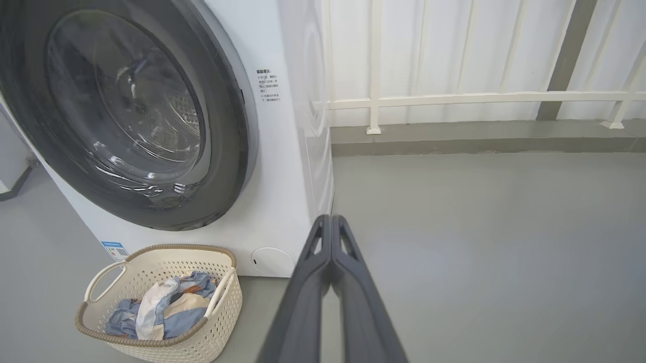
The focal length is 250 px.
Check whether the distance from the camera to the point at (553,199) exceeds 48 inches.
No
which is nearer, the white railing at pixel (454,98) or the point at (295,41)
Should be the point at (295,41).
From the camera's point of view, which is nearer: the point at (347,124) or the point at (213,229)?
The point at (213,229) is closest.
